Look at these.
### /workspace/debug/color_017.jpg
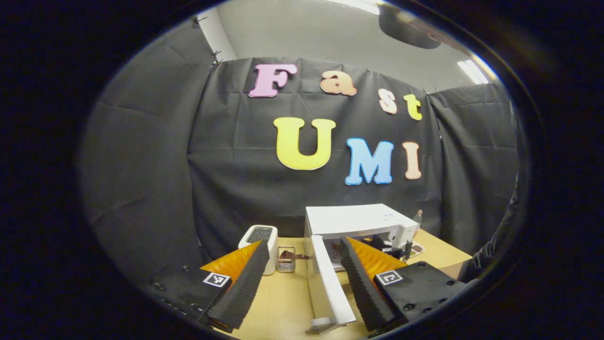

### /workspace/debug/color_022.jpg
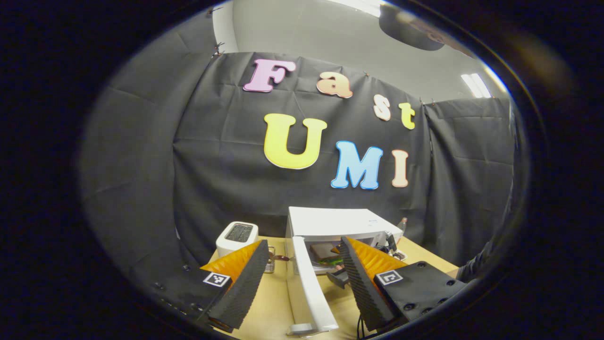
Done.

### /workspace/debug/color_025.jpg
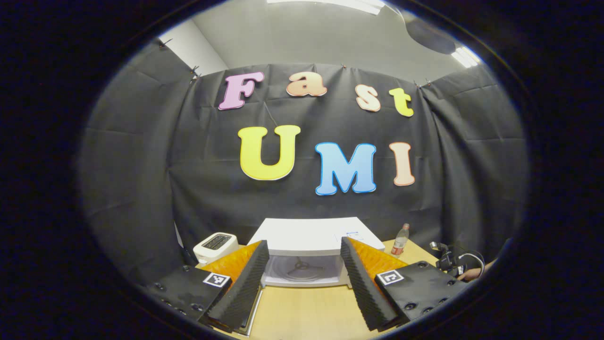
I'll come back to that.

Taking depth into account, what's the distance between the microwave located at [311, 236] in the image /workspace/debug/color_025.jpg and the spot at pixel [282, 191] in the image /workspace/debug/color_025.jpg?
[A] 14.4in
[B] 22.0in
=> [A]
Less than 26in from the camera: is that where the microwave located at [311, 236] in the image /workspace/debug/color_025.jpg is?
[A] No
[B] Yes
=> [B]
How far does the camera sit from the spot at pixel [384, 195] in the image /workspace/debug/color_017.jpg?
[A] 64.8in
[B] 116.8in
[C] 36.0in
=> [C]
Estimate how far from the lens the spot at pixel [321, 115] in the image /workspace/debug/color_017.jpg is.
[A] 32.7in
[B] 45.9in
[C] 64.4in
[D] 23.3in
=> [A]
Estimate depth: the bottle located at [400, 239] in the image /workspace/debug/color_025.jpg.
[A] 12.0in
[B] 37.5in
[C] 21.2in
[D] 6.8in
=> [C]
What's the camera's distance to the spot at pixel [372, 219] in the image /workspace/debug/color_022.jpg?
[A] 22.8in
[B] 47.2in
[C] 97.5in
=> [A]
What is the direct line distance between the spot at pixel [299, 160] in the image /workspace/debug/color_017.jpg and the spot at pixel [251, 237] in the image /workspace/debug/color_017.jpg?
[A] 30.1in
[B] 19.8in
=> [B]
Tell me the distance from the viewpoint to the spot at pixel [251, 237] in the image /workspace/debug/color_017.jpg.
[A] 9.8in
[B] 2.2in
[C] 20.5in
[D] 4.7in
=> [C]
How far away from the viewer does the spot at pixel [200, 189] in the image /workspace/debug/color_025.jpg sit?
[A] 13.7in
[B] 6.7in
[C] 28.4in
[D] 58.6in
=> [C]
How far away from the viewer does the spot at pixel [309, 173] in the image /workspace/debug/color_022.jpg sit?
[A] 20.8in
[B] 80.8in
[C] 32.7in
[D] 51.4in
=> [C]
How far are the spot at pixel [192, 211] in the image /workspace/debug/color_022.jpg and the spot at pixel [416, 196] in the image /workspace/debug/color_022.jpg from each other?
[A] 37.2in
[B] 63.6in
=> [B]
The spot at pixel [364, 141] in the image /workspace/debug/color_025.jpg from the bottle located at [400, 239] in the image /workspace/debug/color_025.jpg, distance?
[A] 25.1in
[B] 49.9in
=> [A]
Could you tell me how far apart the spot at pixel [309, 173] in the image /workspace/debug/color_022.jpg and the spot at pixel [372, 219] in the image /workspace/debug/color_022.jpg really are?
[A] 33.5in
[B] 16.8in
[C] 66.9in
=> [B]
